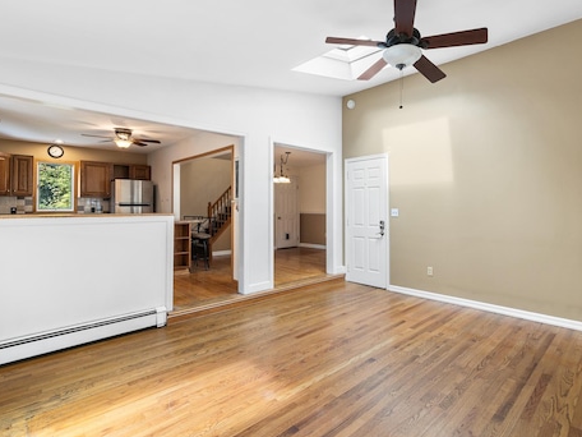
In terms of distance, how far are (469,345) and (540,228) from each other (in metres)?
1.72

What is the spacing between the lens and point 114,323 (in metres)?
3.73

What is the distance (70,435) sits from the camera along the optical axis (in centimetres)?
222

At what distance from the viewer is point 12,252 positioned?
3.27 metres

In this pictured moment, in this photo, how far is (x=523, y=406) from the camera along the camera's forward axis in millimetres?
2132

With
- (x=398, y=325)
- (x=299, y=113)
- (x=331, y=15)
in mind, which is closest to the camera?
(x=331, y=15)

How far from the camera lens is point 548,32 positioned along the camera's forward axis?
3.35 meters

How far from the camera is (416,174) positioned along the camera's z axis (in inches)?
188

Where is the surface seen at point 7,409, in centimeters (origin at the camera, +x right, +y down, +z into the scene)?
(-189, 128, 256)

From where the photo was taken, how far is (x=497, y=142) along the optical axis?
3853mm

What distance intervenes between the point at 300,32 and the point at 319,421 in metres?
3.30

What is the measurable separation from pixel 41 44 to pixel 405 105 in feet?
14.2

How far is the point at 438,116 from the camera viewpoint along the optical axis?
14.5 ft

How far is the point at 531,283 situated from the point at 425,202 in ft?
5.55

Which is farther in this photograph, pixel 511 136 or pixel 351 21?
pixel 511 136

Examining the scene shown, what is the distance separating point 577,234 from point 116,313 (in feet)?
16.7

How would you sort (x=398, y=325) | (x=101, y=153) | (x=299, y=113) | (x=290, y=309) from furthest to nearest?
(x=101, y=153) > (x=299, y=113) > (x=290, y=309) > (x=398, y=325)

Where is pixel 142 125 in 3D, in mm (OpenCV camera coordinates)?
(-2471, -1597, 5804)

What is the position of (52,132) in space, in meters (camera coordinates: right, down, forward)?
(-4.35, -1.64, 6.57)

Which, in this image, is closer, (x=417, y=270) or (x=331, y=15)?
(x=331, y=15)

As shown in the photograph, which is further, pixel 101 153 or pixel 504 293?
pixel 101 153

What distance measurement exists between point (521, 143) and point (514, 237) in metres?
1.16

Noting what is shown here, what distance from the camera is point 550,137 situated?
11.2ft
